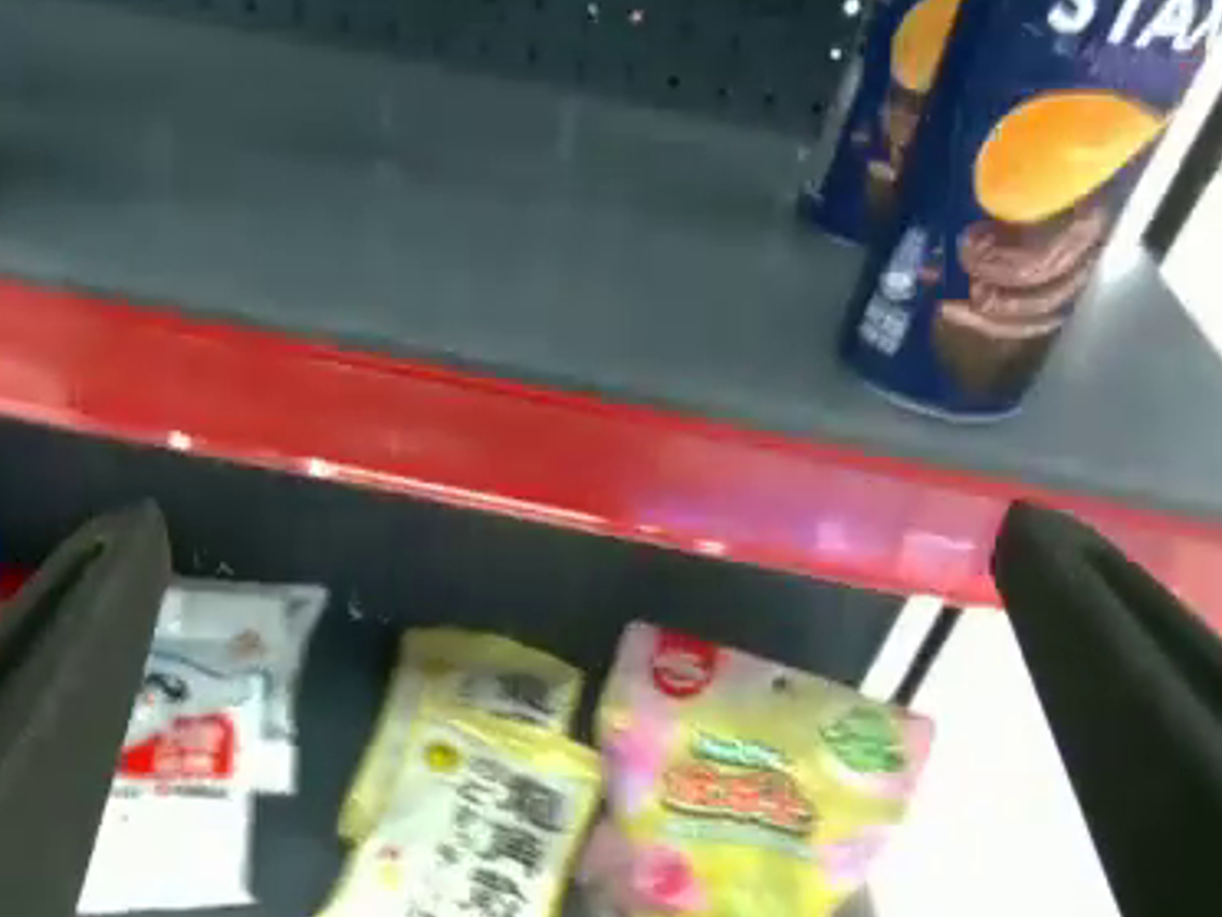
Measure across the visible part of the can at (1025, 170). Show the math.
Real span ≈ 6.2 cm
Endpoints: (923, 117), (1115, 218)
Span in pixels = √((1115 − 923)² + (218 − 117)²) = 217 px
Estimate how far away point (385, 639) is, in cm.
80.4
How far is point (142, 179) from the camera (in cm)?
40.1
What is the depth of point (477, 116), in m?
0.511
